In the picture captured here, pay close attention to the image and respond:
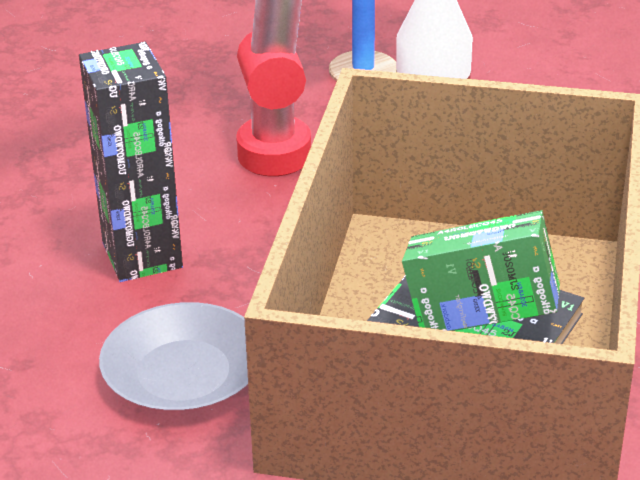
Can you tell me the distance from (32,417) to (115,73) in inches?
12.69

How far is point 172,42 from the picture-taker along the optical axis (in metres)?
1.872

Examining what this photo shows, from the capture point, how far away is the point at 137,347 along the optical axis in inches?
54.14

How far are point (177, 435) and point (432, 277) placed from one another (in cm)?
26.4

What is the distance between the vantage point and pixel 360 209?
1.550 meters

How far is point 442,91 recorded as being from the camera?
1447 mm

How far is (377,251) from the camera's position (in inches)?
59.08

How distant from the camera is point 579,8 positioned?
1.929 m

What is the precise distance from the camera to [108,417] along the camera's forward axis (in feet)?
4.305

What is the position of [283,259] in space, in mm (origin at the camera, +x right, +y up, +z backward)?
(-30, -16, -1217)

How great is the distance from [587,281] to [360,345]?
389mm

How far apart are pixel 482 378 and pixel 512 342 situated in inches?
1.55

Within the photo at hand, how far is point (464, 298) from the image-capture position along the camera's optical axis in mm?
1312

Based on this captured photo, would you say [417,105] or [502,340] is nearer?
[502,340]

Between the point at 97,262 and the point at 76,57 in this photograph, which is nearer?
the point at 97,262

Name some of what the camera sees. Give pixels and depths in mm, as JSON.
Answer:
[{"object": "plate", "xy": [177, 356], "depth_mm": 1372}]

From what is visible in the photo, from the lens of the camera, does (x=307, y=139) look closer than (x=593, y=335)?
No

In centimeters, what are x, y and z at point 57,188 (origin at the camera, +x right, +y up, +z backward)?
(-28.6, 5.6, -160.8)
